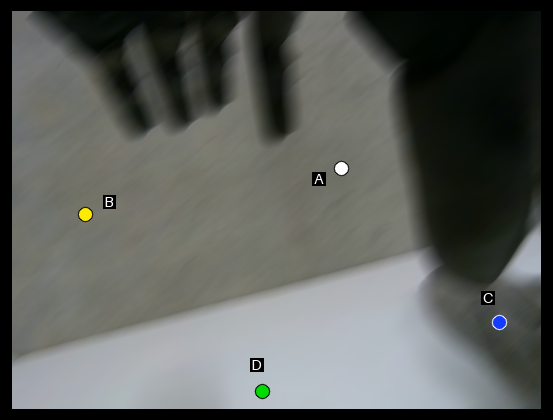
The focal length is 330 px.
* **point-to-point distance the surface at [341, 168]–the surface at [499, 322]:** 0.393 m
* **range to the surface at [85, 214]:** 0.562 m
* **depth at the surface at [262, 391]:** 0.410 m
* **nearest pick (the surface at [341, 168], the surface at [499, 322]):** the surface at [499, 322]
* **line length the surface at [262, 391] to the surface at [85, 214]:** 0.415 m
